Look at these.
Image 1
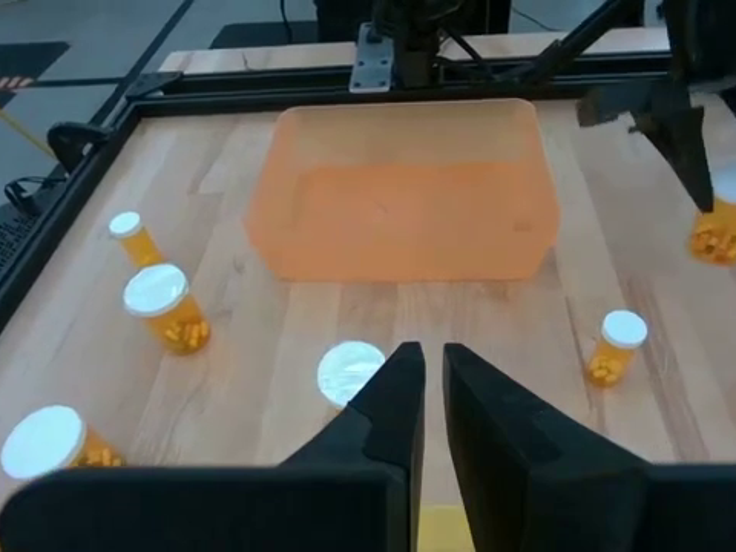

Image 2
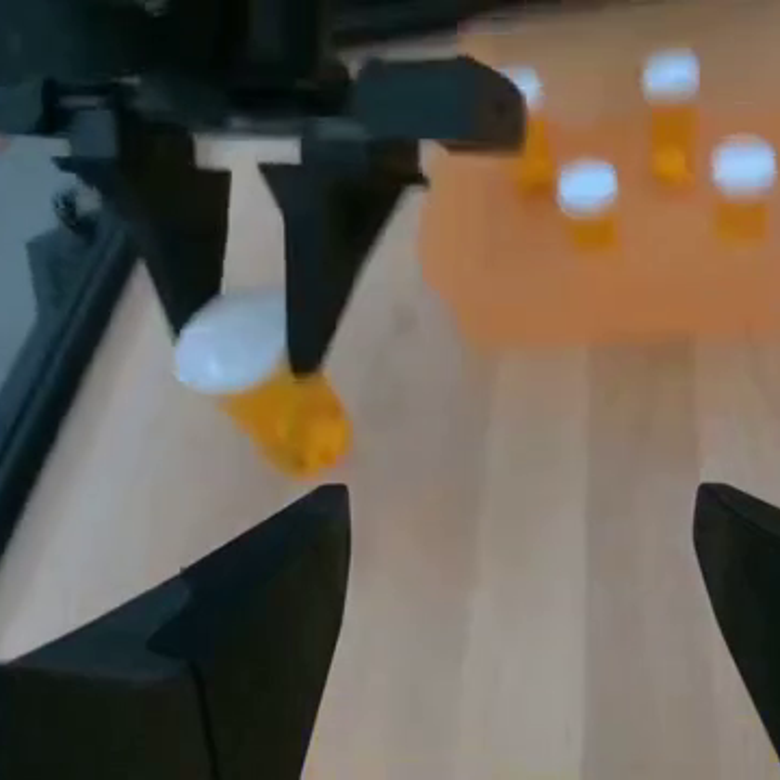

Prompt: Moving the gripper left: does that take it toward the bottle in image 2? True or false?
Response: True.

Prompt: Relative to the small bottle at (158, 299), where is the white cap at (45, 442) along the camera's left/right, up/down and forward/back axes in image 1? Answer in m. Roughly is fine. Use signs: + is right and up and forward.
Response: [-0.04, -0.08, -0.07]

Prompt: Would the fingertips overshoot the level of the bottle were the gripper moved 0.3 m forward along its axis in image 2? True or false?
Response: True.

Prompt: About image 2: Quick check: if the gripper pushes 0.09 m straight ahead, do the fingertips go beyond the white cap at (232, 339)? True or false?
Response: False.

